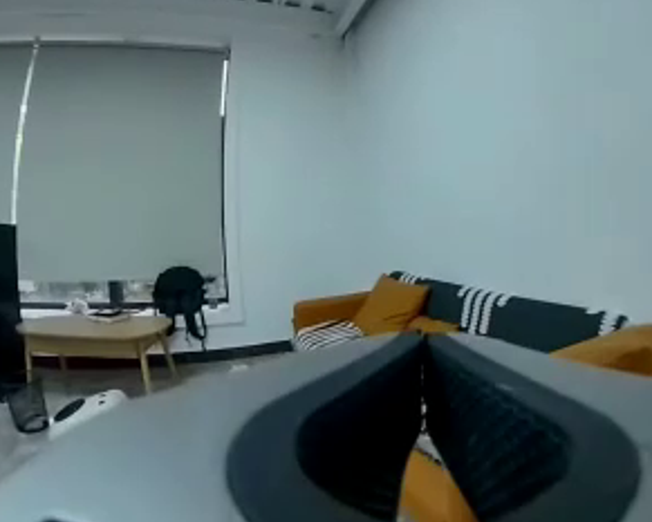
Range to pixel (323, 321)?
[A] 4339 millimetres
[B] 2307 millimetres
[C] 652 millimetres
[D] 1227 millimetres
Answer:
[B] 2307 millimetres
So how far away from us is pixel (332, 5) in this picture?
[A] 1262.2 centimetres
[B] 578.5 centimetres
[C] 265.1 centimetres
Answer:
[C] 265.1 centimetres
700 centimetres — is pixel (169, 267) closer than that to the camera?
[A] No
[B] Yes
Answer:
[B] Yes
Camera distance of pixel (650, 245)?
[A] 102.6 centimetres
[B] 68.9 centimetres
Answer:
[B] 68.9 centimetres
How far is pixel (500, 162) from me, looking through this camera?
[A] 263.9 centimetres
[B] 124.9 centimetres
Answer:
[B] 124.9 centimetres
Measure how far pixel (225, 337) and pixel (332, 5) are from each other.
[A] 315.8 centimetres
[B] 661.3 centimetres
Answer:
[A] 315.8 centimetres
